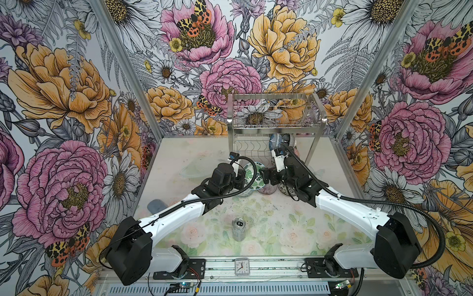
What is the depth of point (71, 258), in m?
0.615
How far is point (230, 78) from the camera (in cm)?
96.5
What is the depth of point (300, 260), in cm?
79.4
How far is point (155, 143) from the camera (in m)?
1.212
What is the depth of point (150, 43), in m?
0.834
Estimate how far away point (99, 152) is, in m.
0.734
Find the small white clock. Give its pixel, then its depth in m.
(242, 265), 0.743 m
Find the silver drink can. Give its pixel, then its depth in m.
(238, 223), 0.728 m
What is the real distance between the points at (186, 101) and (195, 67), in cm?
20.6
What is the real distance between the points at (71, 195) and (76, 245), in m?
0.171
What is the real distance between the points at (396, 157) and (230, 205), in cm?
77.9
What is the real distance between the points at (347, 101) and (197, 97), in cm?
86.2
